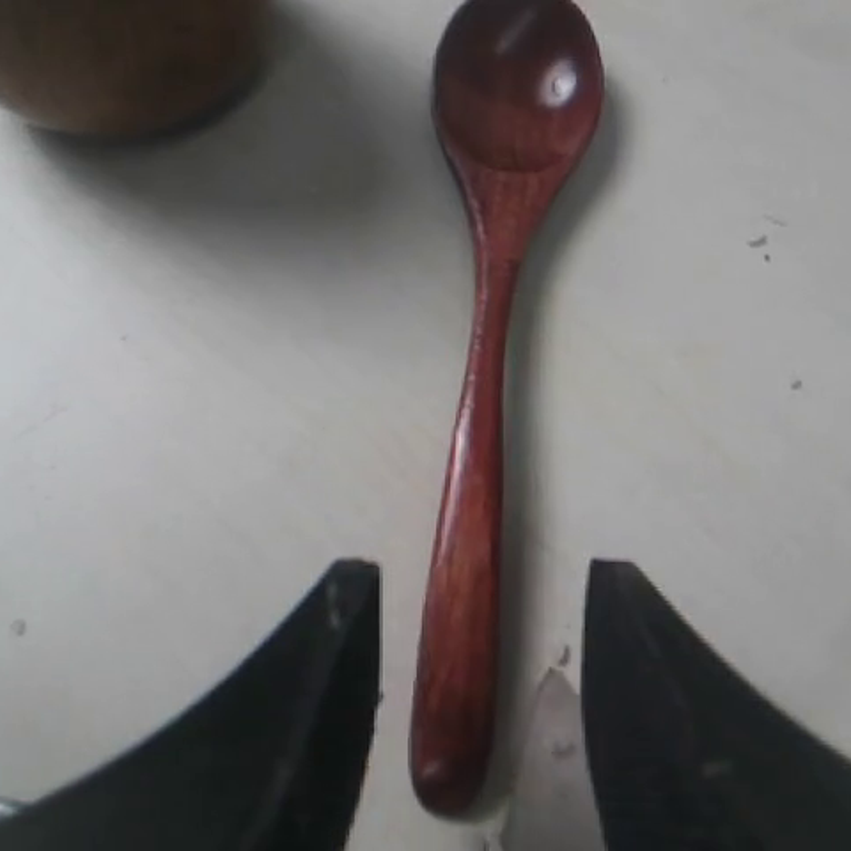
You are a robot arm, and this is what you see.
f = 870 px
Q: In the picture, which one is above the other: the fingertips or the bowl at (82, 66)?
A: The bowl at (82, 66) appears above the fingertips in the picture.
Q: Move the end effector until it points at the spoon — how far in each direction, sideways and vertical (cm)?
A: 0.9 cm to the right and 6.8 cm up, then it's aligned.
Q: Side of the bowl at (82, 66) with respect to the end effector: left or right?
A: Easy: left.
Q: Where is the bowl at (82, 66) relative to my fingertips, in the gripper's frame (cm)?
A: Using the gripper's own axes, the move from the fingertips to the bowl at (82, 66) is 7.6 cm to the left, 7.1 cm up and 7.8 cm forward.
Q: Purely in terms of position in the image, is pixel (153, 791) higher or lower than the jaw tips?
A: In the image, pixel (153, 791) appears lower than the jaw tips.
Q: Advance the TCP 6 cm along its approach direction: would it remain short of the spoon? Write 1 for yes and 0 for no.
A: 1
